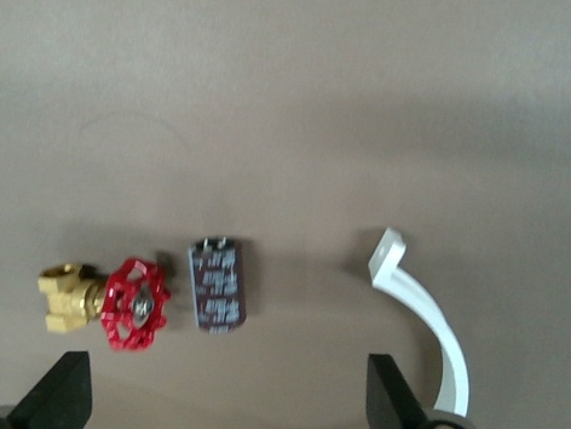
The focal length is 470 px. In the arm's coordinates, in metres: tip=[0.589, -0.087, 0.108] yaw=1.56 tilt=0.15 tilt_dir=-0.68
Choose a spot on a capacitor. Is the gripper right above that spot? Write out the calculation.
Capacitor: pixel (214, 256)
Going straight down, the gripper lands at: (258, 268)
Gap right in the image ≈ -0.020 m
Gap up in the image ≈ 0.017 m
Image right, in the arm's axes = (cos(yaw), sin(yaw)) = (cos(1.56), sin(1.56)) = (0.011, 1.000)
Image up, in the arm's axes = (-sin(yaw), cos(yaw)) = (-1.000, 0.011)
Move = gap right × image right + gap up × image up = -0.020 × (0.011, 1.000) + 0.017 × (-1.000, 0.011) = (-0.017, -0.020) m
Target = tip + move = (0.589, -0.087) + (-0.017, -0.020) = (0.572, -0.107) m
Length of the move = √((-0.017)² + (-0.020)²) = 0.026 m
Lined up (within 0.02 m)? 0.026 ≥ 0.02, so no
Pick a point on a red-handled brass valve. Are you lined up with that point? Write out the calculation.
Red-handled brass valve: pixel (137, 293)
Going straight down, the gripper lands at: (258, 268)
Gap right in the image ≈ -0.061 m
Gap up in the image ≈ -0.003 m
Image right, in the arm's axes = (cos(yaw), sin(yaw)) = (cos(1.56), sin(1.56)) = (0.011, 1.000)
Image up, in the arm's axes = (-sin(yaw), cos(yaw)) = (-1.000, 0.011)
Move = gap right × image right + gap up × image up = -0.061 × (0.011, 1.000) + (-0.003) × (-1.000, 0.011) = (0.002, -0.061) m
Target = tip + move = (0.589, -0.087) + (0.002, -0.061) = (0.591, -0.148) m
Length of the move = √(0.002² + (-0.061)²) = 0.061 m
Lined up (within 0.02 m)? 0.061 ≥ 0.02, so no
